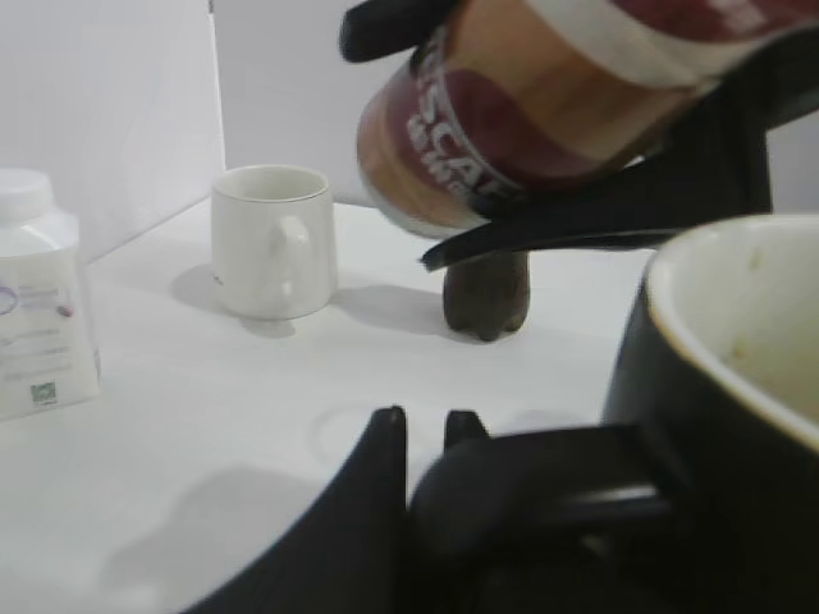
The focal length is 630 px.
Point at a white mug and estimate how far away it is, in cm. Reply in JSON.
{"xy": [271, 238], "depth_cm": 40.8}
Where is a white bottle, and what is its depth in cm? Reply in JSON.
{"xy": [32, 314], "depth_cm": 31.2}
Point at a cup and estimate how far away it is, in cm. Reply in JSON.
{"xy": [730, 436], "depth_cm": 6.7}
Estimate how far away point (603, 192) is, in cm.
15.6
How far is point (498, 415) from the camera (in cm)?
35.9
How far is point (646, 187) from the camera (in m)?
0.154
